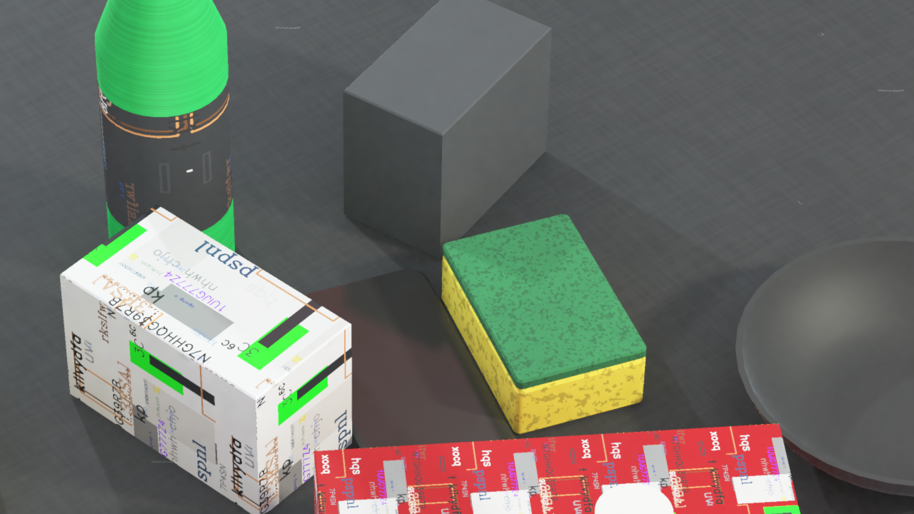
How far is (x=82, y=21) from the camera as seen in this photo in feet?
5.77

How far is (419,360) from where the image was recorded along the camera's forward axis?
1.57 meters

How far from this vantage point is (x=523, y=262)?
5.183 ft

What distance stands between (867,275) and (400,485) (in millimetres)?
283

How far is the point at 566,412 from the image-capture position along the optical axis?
154.8 cm

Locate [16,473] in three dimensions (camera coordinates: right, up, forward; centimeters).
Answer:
(-19.9, -9.8, 152.5)

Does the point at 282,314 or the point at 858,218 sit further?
the point at 858,218

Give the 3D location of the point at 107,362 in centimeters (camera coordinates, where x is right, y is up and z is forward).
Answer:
(-15.8, -4.7, 152.3)

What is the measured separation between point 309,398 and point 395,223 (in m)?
0.17

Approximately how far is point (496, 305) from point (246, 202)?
6.53 inches

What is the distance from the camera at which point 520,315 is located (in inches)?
61.18

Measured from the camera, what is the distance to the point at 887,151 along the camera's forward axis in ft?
5.57

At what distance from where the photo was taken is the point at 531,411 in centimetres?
153.9

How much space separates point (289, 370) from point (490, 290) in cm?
13.6

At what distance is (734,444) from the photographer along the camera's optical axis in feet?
4.77

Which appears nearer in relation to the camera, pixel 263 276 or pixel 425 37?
pixel 263 276
